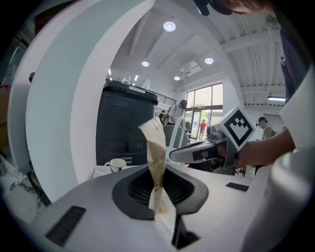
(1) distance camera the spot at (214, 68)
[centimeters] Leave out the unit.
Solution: 339.2
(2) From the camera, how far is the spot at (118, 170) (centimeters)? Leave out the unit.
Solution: 26.3
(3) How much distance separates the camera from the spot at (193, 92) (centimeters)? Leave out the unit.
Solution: 578.0
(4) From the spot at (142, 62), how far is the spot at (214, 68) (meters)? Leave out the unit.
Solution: 4.759
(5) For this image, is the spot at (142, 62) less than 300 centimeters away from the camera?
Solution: No
